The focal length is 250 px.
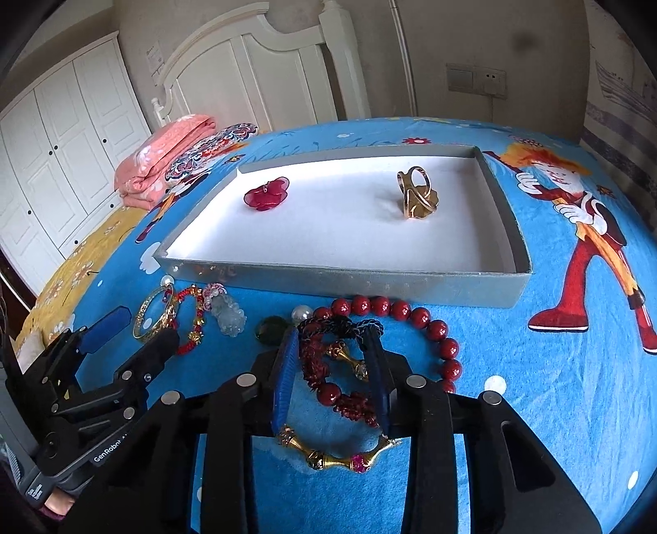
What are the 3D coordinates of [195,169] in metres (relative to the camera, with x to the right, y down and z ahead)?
(-0.293, -0.222, 0.462)

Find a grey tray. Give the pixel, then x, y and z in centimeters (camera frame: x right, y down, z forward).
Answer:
[337,284], at (0.4, 0.7, 14.9)

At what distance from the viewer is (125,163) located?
0.91m

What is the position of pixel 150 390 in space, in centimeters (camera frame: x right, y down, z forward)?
(-13.7, 9.0, 14.0)

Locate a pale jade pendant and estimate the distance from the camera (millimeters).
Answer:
[228,314], 159 millimeters

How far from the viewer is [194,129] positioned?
98.1 centimetres

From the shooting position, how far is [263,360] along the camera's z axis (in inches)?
3.60

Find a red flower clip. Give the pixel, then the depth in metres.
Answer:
(266, 198), 0.244 metres

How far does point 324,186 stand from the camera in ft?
0.84

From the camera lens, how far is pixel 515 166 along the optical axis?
0.23 m

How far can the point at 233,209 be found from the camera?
27.7cm

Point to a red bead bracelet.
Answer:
(411, 325)

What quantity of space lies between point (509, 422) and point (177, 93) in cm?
175.6

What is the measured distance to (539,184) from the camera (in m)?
0.20

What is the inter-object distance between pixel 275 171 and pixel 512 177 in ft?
0.93

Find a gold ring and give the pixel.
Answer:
[416, 199]

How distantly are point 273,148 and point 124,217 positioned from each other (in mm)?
1230

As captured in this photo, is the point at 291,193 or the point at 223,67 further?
the point at 223,67

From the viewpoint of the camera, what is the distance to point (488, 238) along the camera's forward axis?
0.529ft

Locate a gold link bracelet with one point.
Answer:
(340, 456)

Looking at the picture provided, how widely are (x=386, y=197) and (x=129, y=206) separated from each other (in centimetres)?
163.0

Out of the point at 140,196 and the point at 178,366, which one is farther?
the point at 140,196

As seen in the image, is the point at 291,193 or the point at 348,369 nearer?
the point at 348,369
